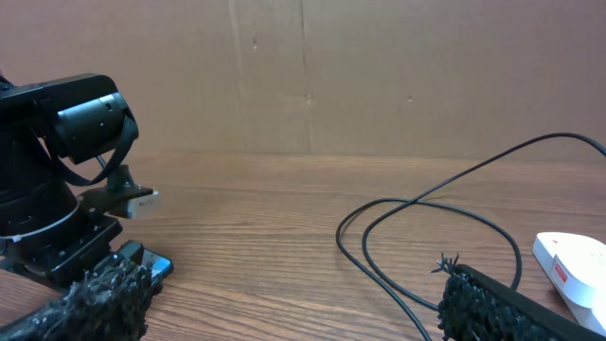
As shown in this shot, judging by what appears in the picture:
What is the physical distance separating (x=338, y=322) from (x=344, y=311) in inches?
0.56

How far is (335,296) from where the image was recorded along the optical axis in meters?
0.314

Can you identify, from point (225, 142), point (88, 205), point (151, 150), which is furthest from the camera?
point (151, 150)

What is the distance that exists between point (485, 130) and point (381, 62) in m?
0.222

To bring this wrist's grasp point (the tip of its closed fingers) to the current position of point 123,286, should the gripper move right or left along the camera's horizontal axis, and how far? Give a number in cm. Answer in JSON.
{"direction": "left", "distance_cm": 4.6}

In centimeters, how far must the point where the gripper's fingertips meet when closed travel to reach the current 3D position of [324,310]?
23.2

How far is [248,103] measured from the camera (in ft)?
2.107

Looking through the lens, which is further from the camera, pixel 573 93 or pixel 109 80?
pixel 573 93

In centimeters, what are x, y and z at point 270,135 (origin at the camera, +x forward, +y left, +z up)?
(66.0, 6.4, 7.1)

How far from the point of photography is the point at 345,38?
54.5cm

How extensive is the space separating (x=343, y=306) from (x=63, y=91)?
1.014 ft

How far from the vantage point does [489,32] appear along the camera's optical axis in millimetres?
486

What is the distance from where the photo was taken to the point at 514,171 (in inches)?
20.23

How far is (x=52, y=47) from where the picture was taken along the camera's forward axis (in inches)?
28.04

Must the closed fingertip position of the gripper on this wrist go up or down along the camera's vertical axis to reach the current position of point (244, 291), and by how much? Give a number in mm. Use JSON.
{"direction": "down", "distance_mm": 97}

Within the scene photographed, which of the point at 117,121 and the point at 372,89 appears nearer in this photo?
the point at 117,121

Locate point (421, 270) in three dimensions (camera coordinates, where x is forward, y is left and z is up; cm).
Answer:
(33.6, -13.3, -11.1)

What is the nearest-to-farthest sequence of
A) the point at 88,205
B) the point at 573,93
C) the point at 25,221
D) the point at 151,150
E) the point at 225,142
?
the point at 25,221, the point at 88,205, the point at 573,93, the point at 225,142, the point at 151,150

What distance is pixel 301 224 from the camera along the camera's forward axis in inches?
16.92

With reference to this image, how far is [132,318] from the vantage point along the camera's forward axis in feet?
0.278

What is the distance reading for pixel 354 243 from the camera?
15.18 inches

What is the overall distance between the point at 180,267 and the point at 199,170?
28.2cm

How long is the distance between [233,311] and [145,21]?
0.605 m

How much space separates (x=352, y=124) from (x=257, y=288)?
379 mm

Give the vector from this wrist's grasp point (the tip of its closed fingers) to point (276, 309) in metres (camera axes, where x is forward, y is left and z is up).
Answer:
(0.212, 0.023, -0.105)

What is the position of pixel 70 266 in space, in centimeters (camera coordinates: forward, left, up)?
(24.9, 18.8, -8.0)

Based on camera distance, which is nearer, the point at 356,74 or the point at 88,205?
the point at 88,205
